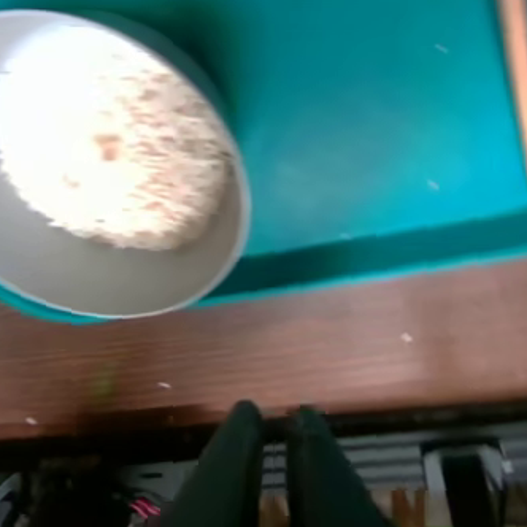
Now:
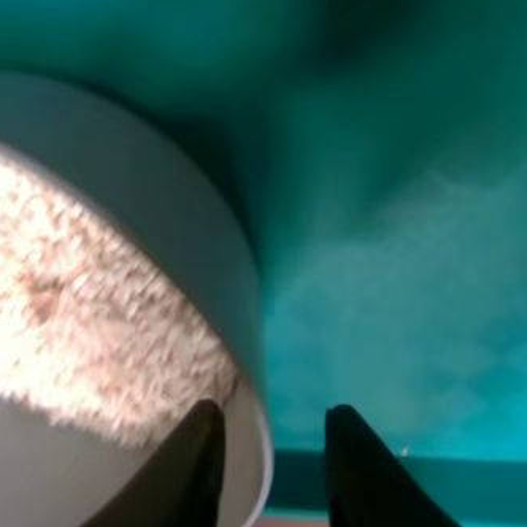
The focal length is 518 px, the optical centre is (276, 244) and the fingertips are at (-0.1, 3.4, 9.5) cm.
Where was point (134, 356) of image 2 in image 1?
[166, 178]
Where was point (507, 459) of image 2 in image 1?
[405, 229]
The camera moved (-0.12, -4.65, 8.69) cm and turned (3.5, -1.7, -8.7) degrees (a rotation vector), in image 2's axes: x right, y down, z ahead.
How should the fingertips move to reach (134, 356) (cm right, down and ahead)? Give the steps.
Same point in image 1: (166, 178)
Lens distortion: small
Corrected for the turn = (166, 178) rotated by (-3.5, 1.7, 8.7) degrees = (191, 196)
Shift in y = 196 - 356 = -160 px
Pixels from centre = 196 - 244 = -48 px
Depth = (focal length * move down - pixels from centre * move ahead) / shift = (518 * (-4.65) - (-48) * 8.69) / (-160) = (-2408.7 - (-417.12)) / (-160) = -1991.58 / (-160) = 12.4 cm
Right of the camera = (x - centre x) * depth / focal length = (134 - 276) * 12.4 / 518 = -3.4 cm
Down from the camera = (y - centre y) * depth / focal length = (356 - 244) * 12.4 / 518 = 2.7 cm
Offset = (right, down, depth) - fingertips = (-3.4, 2.7, 12.4) - (-0.1, 3.4, 9.5) = (-3.3, -0.7, 2.9) cm
If I closed now, would that point be between the fingertips? no
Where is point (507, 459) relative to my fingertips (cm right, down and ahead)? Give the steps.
Same point in image 1: (405, 229)
Lens distortion: small
Corrected for the turn = (405, 229) rotated by (-3.5, 1.7, 8.7) degrees = (420, 282)
Shift in y = 282 - 459 = -177 px
Pixels from centre = 282 - 244 = 38 px
Depth = (focal length * move down - pixels from centre * move ahead) / shift = (518 * (-4.65) - 38 * 8.69) / (-177) = (-2408.7 - 330.22) / (-177) = -2738.92 / (-177) = 15.5 cm
Right of the camera = (x - centre x) * depth / focal length = (507 - 276) * 15.5 / 518 = 6.9 cm
Down from the camera = (y - centre y) * depth / focal length = (459 - 244) * 15.5 / 518 = 6.4 cm
Offset = (right, down, depth) - fingertips = (6.9, 6.4, 15.5) - (-0.1, 3.4, 9.5) = (7.0, 3.0, 6.0) cm
If I closed now, would that point be between the fingertips? no
